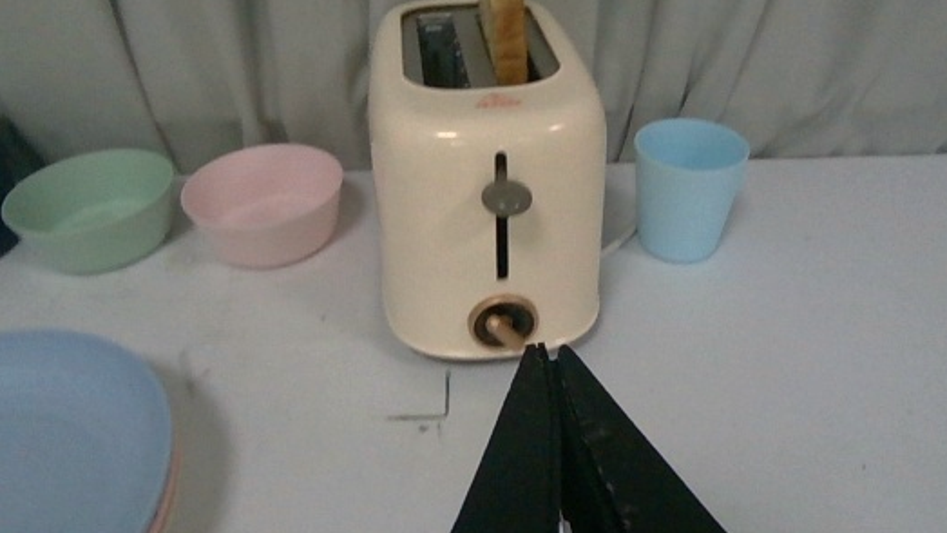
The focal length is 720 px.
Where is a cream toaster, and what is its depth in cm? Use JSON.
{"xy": [489, 171], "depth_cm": 35.6}
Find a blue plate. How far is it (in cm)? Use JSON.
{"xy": [28, 441], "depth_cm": 39.1}
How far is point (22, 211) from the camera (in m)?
0.54
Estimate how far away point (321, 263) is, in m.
0.53
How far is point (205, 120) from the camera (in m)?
0.60
